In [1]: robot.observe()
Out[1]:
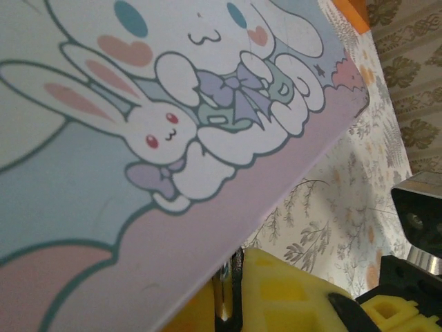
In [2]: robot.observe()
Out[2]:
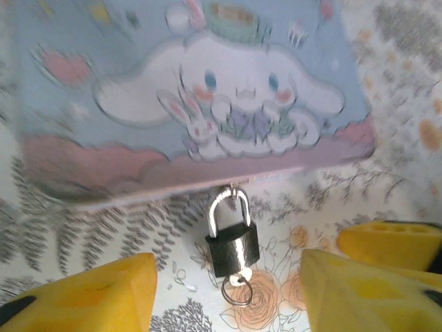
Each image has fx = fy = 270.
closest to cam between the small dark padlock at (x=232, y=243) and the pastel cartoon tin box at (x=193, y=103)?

the pastel cartoon tin box

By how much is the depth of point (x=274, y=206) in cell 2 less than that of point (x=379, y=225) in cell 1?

6.5 inches

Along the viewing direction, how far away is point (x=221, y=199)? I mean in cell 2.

7.4 inches

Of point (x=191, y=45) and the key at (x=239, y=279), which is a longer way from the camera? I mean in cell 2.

the key at (x=239, y=279)

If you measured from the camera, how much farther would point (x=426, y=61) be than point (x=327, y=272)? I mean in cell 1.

11.5 inches

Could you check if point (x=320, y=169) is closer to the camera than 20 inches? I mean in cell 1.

yes

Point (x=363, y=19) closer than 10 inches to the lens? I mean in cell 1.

no

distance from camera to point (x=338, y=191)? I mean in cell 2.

9.4 inches

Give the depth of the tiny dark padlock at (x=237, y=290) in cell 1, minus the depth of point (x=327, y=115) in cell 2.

-3.0 inches

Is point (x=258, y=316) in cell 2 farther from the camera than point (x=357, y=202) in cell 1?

no

